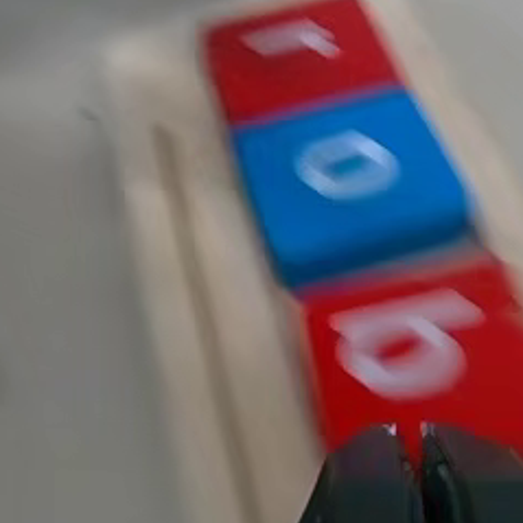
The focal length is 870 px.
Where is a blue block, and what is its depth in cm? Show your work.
Location: (357, 189)
Opposite edges: (257, 211), (445, 155)
Size in pixels = sqrt((445 - 257)**2 + (211 - 155)**2) = 196 px
Real size ~ 3.1 cm
Depth = focal length * real size / size in pixels = 870 * 3.1 / 196 = 13.8 cm
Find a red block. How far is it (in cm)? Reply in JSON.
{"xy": [429, 349], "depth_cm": 11.4}
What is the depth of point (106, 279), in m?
0.140
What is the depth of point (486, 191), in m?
0.138
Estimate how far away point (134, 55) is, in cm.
17.0
